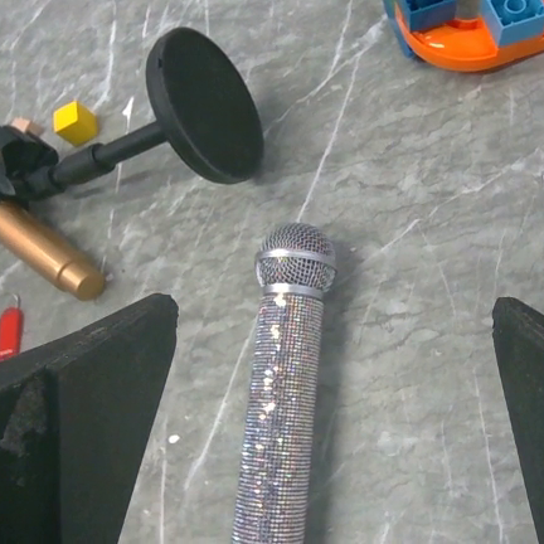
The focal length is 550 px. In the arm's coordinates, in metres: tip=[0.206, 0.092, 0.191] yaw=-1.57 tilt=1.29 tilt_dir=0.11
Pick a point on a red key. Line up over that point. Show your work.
Red key: pixel (9, 324)
Going straight down, the gripper lands at: (454, 393)
Error right in the image ≈ -0.355 m
Error up in the image ≈ 0.066 m
Image right, in the arm's axes = (cos(yaw), sin(yaw)) = (cos(-1.57), sin(-1.57)) = (0.001, -1.000)
Image up, in the arm's axes = (-sin(yaw), cos(yaw)) = (1.000, 0.001)
Move = error right · image right + error up · image up = -0.355 · (0.001, -1.000) + 0.066 · (1.000, 0.001) = (0.066, 0.355) m
Target = tip + move = (0.206, 0.092) + (0.066, 0.355) = (0.272, 0.447) m
Length of the move = √(0.066² + 0.355²) = 0.361 m
Already lined up (within 0.02 m)? 0.361 ≥ 0.02, so no
